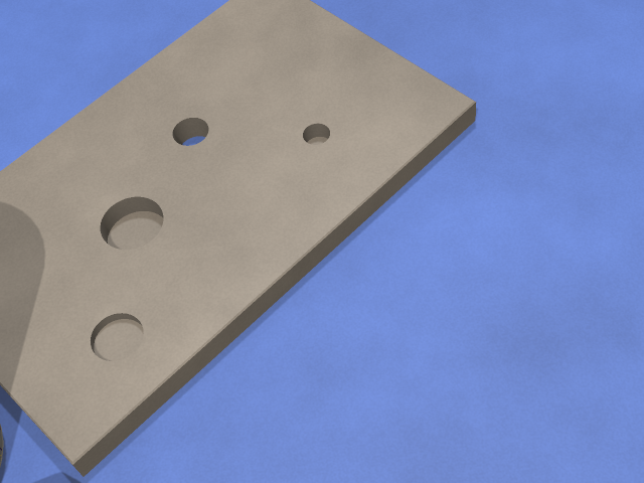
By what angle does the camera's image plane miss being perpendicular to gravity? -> 34°
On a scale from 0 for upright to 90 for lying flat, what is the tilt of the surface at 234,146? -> 90°
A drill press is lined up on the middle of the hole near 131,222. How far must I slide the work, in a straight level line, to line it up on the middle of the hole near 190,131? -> 4.0 centimetres
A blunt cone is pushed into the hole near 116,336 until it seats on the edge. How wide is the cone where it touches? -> 1.6 centimetres
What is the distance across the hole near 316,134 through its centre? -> 0.9 centimetres
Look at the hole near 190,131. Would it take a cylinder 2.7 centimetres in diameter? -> no
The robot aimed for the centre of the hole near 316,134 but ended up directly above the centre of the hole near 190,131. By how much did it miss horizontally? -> 4.3 centimetres
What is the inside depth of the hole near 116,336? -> 0.4 centimetres
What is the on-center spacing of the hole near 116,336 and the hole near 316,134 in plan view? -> 9.4 centimetres
